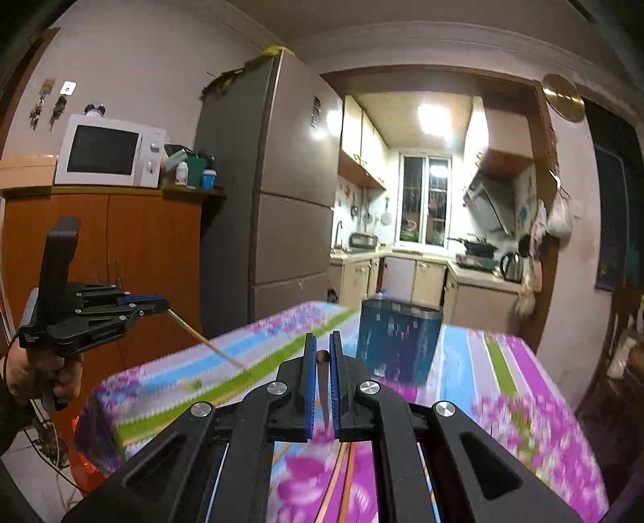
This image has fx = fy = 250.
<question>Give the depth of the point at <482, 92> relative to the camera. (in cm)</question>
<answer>about 104.5cm</answer>
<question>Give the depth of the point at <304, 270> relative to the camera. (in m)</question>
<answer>about 1.161m</answer>
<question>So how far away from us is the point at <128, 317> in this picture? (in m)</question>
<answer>about 0.174m</answer>
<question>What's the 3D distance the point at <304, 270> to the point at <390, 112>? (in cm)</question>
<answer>about 211.2cm</answer>
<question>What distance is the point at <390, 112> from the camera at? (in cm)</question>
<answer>about 213.9cm</answer>
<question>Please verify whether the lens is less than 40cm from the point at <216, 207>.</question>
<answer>no</answer>
